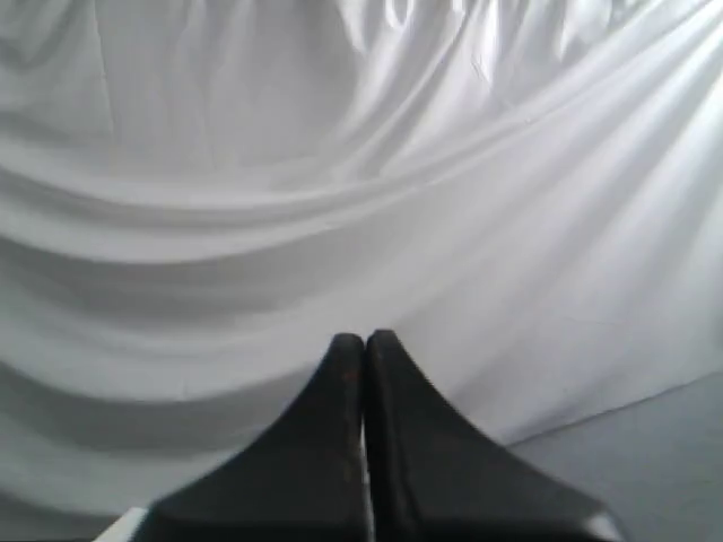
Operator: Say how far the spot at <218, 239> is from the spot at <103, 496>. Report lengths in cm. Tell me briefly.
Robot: The estimated distance from the spot at <103, 496> to the spot at <218, 239> is 67.8 centimetres.
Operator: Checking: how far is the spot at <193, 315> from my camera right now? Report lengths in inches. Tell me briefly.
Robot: The spot at <193, 315> is at a depth of 51.3 inches.
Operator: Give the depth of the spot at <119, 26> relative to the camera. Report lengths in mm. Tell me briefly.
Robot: The depth of the spot at <119, 26> is 1129 millimetres.
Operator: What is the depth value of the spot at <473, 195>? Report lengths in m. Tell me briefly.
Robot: The spot at <473, 195> sits 1.178 metres from the camera.
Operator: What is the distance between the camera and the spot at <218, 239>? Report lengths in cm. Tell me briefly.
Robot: The spot at <218, 239> is at a depth of 125.2 centimetres.
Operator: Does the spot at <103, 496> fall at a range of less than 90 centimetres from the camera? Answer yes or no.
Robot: No
